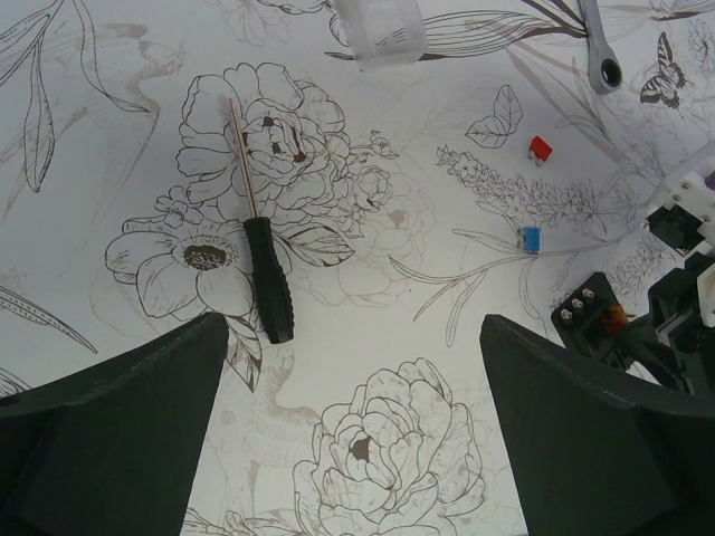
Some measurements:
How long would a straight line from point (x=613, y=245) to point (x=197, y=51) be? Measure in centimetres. It's about 36.4 centimetres.
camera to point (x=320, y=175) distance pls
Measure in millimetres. Roughly 282 millimetres from the viewpoint.
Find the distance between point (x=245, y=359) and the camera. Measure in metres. The depth is 0.255 metres.
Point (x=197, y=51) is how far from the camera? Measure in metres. Maybe 0.258 metres.
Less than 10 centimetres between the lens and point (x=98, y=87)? no
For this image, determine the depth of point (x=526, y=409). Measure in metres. Somewhere near 0.110 metres.
